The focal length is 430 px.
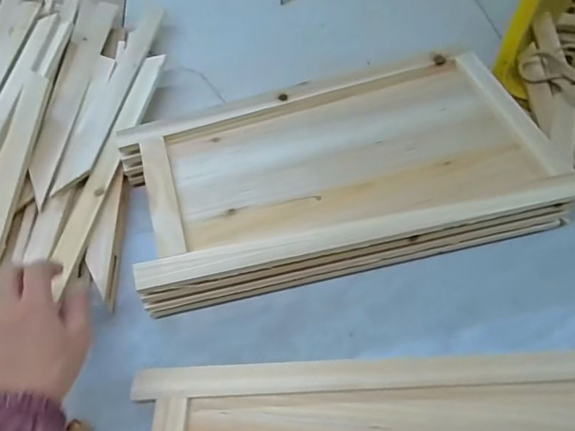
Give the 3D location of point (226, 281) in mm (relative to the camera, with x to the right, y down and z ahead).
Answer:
(-57, 62, 403)

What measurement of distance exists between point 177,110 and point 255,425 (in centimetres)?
42.4

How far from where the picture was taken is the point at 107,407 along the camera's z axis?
1.314ft

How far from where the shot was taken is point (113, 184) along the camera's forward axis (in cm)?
50.2

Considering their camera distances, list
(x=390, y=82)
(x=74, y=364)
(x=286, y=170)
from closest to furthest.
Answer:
(x=74, y=364) < (x=286, y=170) < (x=390, y=82)

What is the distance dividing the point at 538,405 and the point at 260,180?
344 millimetres

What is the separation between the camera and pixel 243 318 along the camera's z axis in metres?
0.442

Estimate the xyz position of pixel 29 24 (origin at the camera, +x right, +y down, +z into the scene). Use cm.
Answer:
(-36.3, -26.7, 61.2)

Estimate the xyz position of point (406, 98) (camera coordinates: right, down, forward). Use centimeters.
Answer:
(14.3, -14.1, 52.3)

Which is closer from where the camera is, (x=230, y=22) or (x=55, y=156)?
(x=55, y=156)

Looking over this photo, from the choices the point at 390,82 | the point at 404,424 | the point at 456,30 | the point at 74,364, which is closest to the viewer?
the point at 74,364

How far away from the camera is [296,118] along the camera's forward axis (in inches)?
20.12

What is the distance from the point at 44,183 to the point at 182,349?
245mm

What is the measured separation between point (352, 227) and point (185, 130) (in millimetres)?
226

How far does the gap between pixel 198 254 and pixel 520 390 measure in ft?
1.064

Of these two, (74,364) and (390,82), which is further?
(390,82)

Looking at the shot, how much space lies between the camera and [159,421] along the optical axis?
372 mm

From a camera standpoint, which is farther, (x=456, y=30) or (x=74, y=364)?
(x=456, y=30)

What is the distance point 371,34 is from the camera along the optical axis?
736mm

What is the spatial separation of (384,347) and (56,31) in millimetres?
596

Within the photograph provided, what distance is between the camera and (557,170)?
1.480 ft

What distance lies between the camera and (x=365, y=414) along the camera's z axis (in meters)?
0.376

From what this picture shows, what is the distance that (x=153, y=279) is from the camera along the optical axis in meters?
0.391
